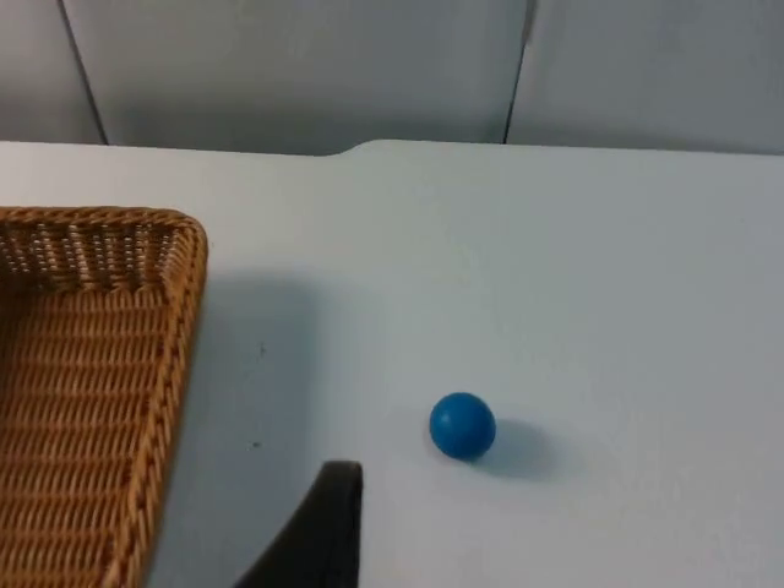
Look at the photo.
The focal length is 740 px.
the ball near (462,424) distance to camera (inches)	18.3
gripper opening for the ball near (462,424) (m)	0.042
